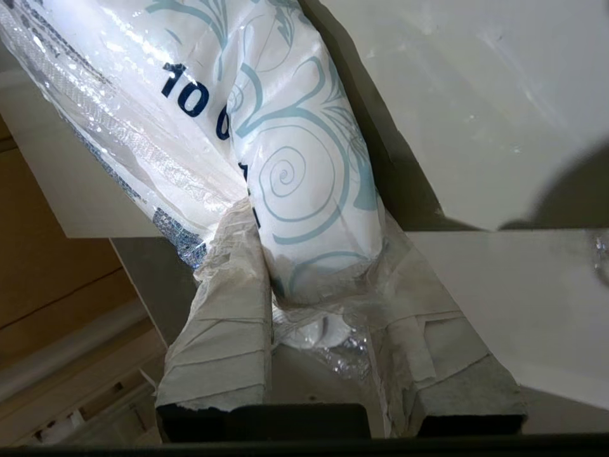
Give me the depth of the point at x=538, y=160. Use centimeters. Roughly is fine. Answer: 22 centimeters
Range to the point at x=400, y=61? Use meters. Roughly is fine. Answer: 0.23 meters
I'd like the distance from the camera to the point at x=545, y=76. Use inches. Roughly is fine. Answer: 8 inches
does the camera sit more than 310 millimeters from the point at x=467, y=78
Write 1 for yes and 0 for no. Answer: 0
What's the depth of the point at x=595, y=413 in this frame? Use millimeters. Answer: 282 millimeters
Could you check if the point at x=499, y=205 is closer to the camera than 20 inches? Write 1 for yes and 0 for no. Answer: 1
